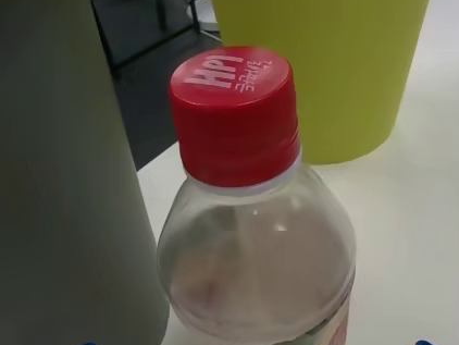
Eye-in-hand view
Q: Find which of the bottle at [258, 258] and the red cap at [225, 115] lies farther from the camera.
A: The bottle.
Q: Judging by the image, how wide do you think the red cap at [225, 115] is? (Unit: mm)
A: 29 millimeters.
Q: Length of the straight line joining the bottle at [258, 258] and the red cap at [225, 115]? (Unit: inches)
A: 1.6 inches.
